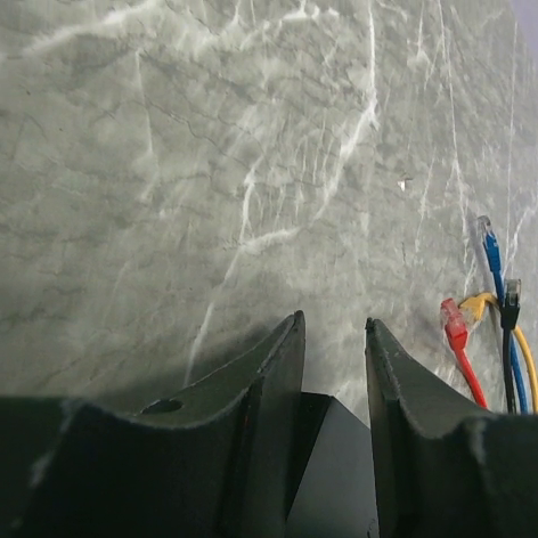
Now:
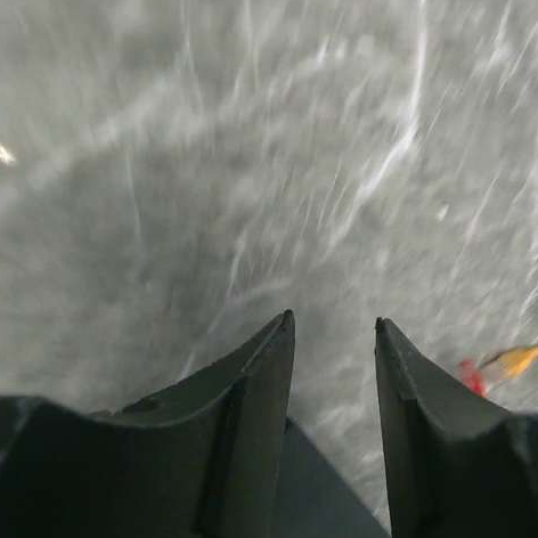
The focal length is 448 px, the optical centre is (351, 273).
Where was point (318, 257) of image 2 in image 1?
[316, 210]
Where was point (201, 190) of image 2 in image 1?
[210, 116]
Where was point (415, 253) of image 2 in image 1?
[388, 221]
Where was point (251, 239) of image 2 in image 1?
[259, 182]
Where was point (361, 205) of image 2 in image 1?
[344, 165]
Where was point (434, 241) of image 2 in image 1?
[400, 212]
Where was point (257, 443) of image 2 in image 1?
on the gripper
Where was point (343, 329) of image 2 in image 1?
[343, 292]
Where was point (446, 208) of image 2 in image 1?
[403, 182]
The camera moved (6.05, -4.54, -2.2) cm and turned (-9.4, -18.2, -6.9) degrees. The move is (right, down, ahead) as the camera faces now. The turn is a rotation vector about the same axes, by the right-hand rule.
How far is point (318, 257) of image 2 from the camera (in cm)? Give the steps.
In image 1: (316, 210)
Lens distortion: small
Without the rotation = (316, 210) rotated by (9.4, 18.2, 6.9) degrees = (475, 134)
Shift in x = 475 − 318 = 157 px
Pixels from centre = 475 − 351 = 124 px
Depth = (focal length × move right − pixels from centre × move ahead) / shift = (448 × 6.05 − 124 × (-2.2)) / 157 = (2710.4 − (-272.8)) / 157 = 2983.2 / 157 = 19.0 cm
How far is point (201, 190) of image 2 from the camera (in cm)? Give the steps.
In image 1: (210, 116)
Lens distortion: small
Without the rotation = (210, 116) rotated by (9.4, 18.2, 6.9) degrees = (377, 28)
Shift in x = 377 − 201 = 176 px
Pixels from centre = 377 − 351 = 26 px
Depth = (focal length × move right − pixels from centre × move ahead) / shift = (448 × 6.05 − 26 × (-2.2)) / 176 = (2710.4 − (-57.2)) / 176 = 2767.6 / 176 = 15.7 cm
